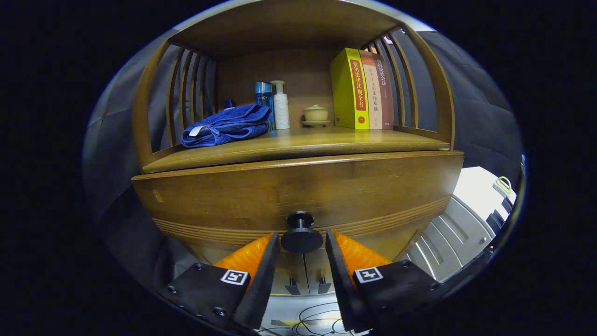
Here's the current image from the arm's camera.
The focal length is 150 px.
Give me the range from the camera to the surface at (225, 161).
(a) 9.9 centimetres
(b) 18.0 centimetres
b
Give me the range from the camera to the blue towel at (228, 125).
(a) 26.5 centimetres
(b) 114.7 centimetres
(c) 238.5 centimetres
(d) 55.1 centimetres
a
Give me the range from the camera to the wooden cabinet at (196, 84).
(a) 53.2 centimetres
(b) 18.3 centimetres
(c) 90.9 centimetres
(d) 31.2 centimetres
d
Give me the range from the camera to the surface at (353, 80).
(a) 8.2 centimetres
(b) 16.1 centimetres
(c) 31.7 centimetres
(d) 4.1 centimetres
c
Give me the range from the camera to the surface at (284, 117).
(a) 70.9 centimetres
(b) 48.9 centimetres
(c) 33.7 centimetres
b
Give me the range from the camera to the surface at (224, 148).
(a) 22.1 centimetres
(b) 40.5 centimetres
a
